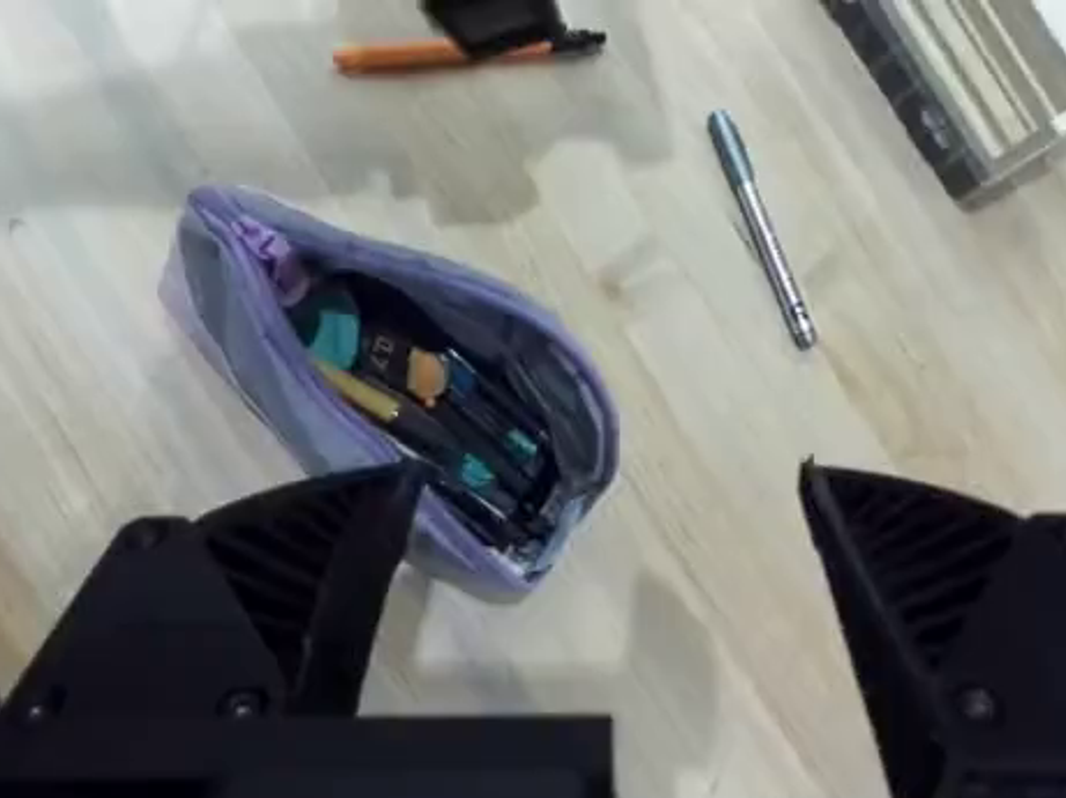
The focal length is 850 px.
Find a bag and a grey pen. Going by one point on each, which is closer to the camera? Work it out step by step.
Bag: at (408, 396), depth ≈ 37.8 cm
Grey pen: at (761, 227), depth ≈ 47.2 cm
Comparison: 37.8 < 47.2
Closer: bag
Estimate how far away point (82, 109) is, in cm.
40.1
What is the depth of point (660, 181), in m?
0.469
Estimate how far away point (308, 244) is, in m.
0.328
